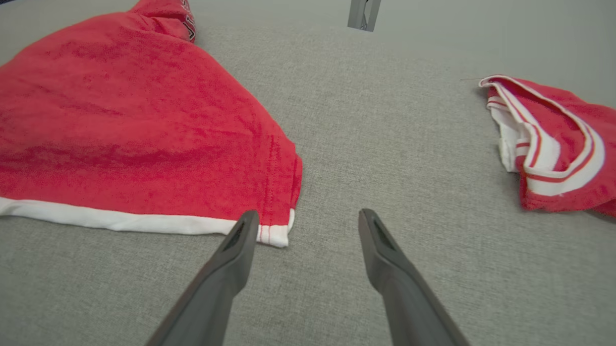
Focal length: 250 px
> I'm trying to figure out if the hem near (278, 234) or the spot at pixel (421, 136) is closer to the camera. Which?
the hem near (278, 234)
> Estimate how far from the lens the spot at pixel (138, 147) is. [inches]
6.6 inches
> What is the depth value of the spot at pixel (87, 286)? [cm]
13.6 centimetres
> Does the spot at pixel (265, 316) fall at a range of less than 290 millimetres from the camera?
yes
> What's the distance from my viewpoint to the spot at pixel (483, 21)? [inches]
23.0 inches
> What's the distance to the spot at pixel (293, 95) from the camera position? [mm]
242 millimetres
